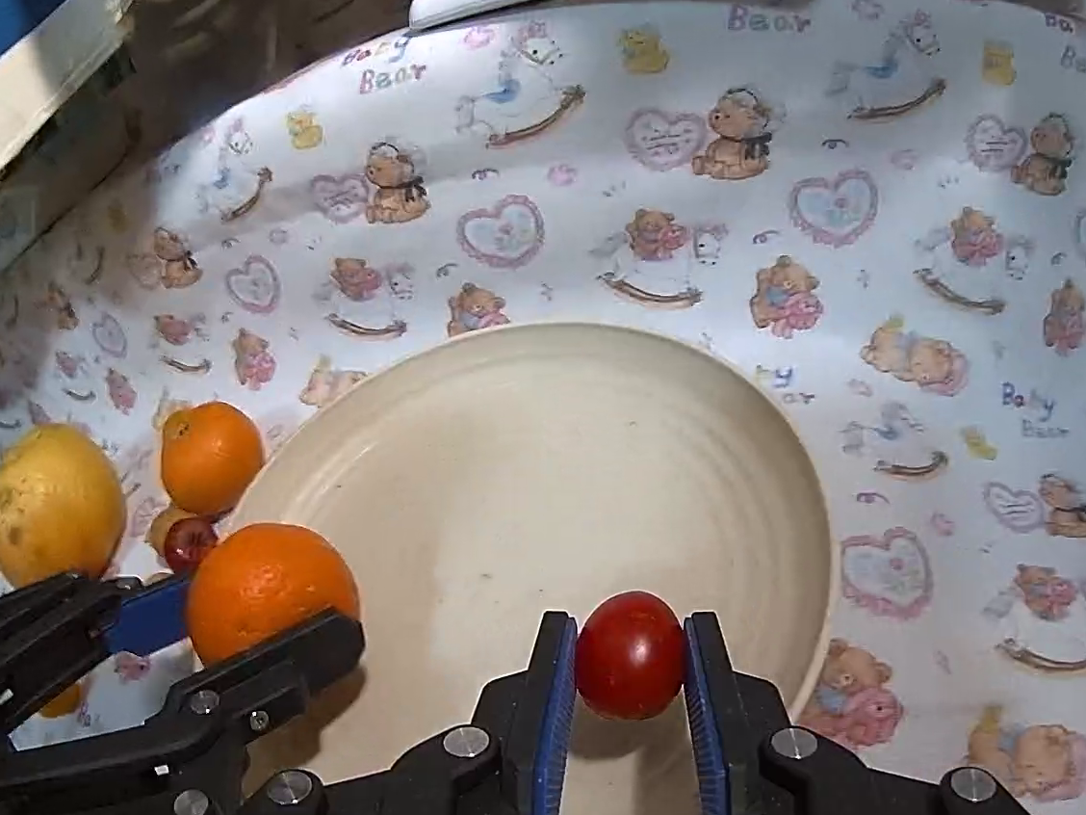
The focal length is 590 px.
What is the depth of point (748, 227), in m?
0.214
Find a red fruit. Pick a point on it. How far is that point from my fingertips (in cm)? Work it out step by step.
Where the fingertips would meet: pixel (634, 639), depth ≈ 12.9 cm
Red fruit: pixel (630, 668), depth ≈ 10.8 cm
Ahead = object depth - fingertip depth = 10.8 - 12.9 = -2.1 cm
Right of the fingertips ≈ -0.1 cm
Down from the fingertips ≈ 0.0 cm
Total distance = sqrt(ahead^2 + right^2 + down^2) = sqrt((-2.1)^2 + (-0.1)^2 + 0.0^2) = 2.1 cm
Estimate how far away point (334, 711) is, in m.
0.148
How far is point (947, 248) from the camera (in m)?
0.201
